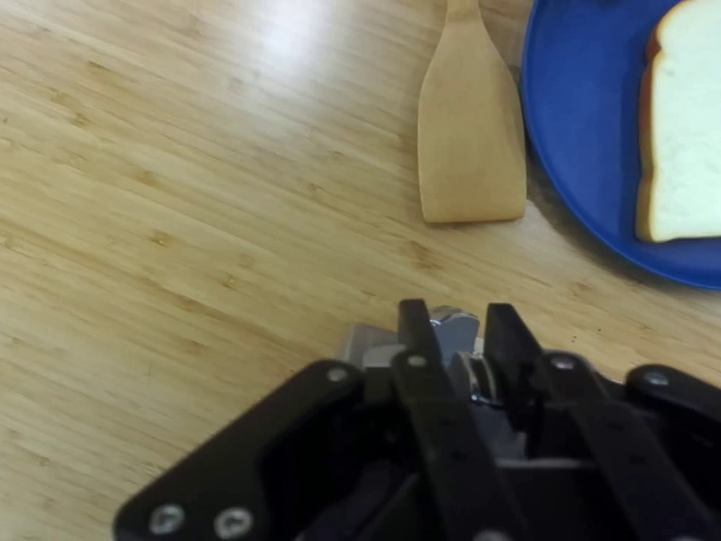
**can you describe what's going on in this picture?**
a black gripper reaches in from the bottom over a light wood-grain surface, with something grey and shiny at its fingertips. near the top there's a wooden spatula, and to the right of it a blue plate holding a slice of white bread, partly cut off by the edge of the photo.

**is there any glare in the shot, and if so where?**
yeah, there's a bright patch of reflected light on the wood surface near the top, left of center.

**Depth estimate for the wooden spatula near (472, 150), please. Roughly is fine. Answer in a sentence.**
The camera's distance to the wooden spatula near (472, 150) comes out to 32 cm.

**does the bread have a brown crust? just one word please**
yes

